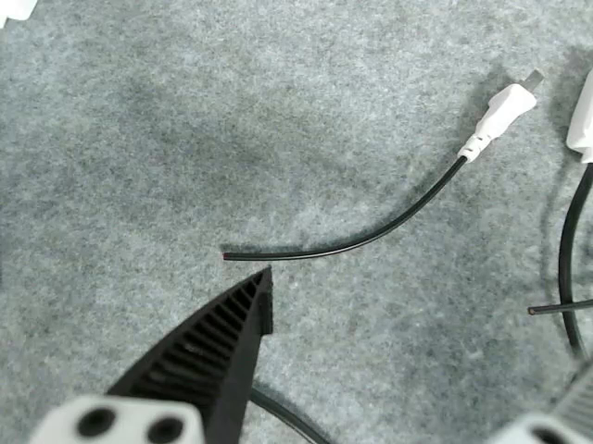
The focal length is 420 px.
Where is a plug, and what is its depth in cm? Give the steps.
Pixel: (515, 99)
Endpoints: (465, 144), (542, 76)
Apparent span = sqrt((542 - 465)^2 + (144 - 76)^2) = 103 px
Real span ≈ 4.6 cm
Depth = focal length * real span / apparent span = 420 * 4.6 / 103 = 18.8 cm
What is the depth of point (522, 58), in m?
0.215
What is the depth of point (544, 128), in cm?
20.9
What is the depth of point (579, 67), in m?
0.216
